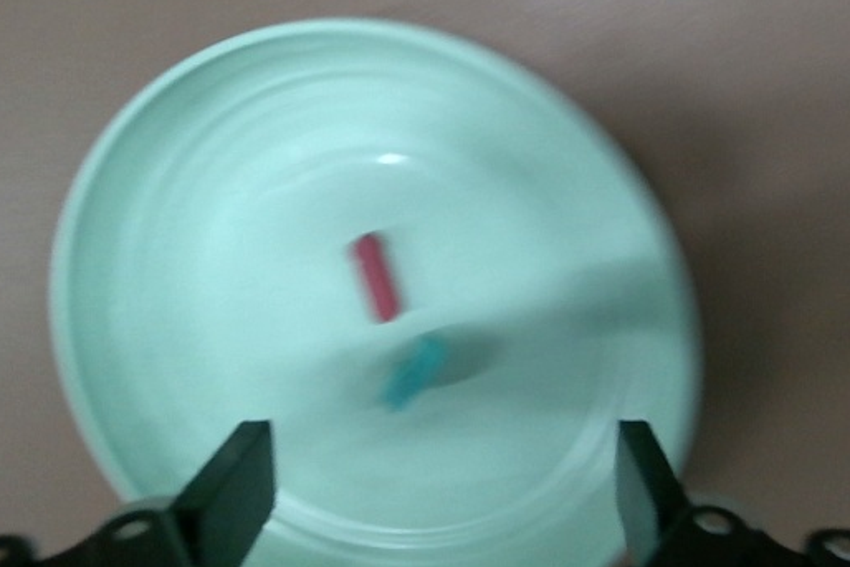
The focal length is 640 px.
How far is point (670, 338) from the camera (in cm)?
17.7
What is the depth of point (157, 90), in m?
0.182
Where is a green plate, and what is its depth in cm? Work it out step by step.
Location: (200, 174)
Edge pixels: (48, 303), (692, 303)
Apparent size = 692 − 48 = 644 px
Physical size ≈ 19.6 cm
Depth = focal length × physical size ÷ apparent size = 640 × 19.6 ÷ 644 = 19.5 cm
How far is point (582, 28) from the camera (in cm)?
18.4
